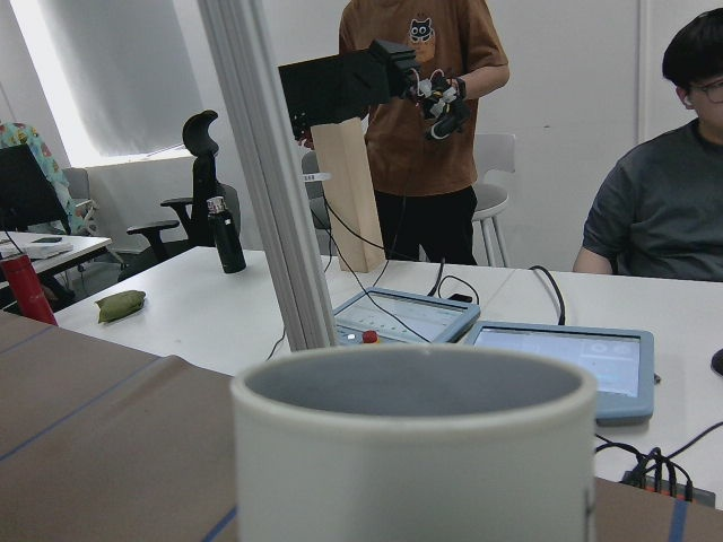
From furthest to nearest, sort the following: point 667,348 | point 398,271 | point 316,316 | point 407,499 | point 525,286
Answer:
point 398,271 > point 525,286 > point 667,348 > point 316,316 > point 407,499

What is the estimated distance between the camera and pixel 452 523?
88mm

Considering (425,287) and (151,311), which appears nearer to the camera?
(425,287)

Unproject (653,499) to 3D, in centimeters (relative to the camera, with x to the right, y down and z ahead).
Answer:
(27.2, 21.6, 48.7)

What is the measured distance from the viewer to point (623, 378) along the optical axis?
767 millimetres

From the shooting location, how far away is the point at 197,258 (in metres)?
1.79

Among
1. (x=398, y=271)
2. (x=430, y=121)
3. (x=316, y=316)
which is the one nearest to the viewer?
(x=316, y=316)

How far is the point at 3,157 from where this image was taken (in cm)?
199.8

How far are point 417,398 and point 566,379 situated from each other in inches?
1.78

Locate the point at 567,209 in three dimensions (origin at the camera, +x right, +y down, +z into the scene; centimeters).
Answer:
(92.2, -27.0, 235.3)

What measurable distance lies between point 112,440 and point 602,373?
718mm

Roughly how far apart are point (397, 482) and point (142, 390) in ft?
2.78

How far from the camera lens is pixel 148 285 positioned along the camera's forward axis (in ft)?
5.31

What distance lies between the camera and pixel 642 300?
3.298ft

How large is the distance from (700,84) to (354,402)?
4.010 ft

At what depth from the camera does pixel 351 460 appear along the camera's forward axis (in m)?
0.09

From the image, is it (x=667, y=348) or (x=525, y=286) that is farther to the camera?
(x=525, y=286)

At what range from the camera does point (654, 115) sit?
2.03 metres

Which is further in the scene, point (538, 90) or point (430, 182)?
point (538, 90)

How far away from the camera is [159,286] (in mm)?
1587

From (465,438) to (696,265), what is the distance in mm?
1272

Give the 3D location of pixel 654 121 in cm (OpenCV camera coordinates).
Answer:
(113.7, -57.7, 203.2)

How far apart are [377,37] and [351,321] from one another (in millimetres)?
996
